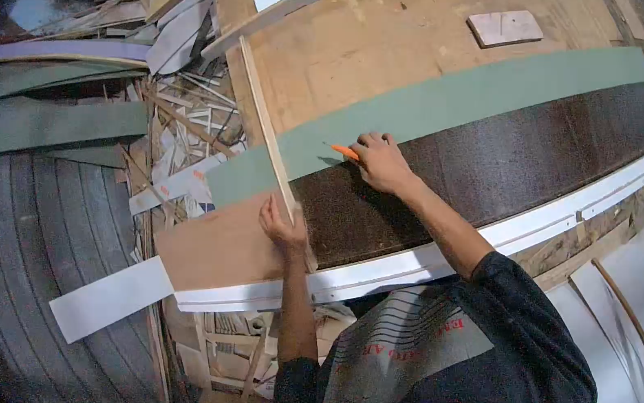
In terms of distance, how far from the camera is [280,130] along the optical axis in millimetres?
587

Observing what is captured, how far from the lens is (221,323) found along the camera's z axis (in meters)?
1.681

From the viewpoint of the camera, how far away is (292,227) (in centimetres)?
52.1

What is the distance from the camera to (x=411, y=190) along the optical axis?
1.282 ft

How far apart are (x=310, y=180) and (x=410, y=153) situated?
22.8 cm

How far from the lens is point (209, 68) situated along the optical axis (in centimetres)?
144.1

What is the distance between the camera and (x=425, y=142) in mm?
475

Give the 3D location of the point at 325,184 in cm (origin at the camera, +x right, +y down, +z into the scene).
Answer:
(0.8, -3.7, 56.2)

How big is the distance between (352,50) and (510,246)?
1.847 feet

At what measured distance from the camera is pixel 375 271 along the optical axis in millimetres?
516

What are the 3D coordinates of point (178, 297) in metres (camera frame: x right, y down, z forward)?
(-0.502, 0.332, 0.724)

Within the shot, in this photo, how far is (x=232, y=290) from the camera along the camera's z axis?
65.0 centimetres

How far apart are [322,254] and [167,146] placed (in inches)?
65.95

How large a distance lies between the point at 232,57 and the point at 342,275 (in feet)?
2.104

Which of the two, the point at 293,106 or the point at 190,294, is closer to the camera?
the point at 293,106

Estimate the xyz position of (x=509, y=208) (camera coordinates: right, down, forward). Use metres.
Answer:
(0.409, 0.017, 0.438)

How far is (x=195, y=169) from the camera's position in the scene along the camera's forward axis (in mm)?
1575

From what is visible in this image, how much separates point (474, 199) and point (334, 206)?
1.023ft

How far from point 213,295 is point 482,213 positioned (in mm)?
747

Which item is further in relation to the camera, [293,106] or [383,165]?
[293,106]

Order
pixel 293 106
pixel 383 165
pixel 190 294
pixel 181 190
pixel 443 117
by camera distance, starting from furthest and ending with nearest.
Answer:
pixel 181 190 > pixel 190 294 > pixel 293 106 > pixel 443 117 > pixel 383 165

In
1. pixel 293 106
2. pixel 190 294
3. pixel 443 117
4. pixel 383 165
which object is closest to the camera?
pixel 383 165

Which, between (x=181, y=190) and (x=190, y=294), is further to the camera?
(x=181, y=190)
